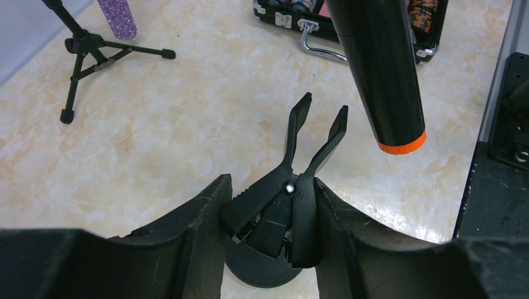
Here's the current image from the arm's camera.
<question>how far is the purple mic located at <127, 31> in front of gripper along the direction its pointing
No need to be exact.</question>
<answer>~34 cm</answer>
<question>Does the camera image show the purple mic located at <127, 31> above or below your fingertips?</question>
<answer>above</answer>
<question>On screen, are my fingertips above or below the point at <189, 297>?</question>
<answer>above</answer>
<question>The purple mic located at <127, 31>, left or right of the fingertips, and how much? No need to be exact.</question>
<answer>23 cm to the left</answer>
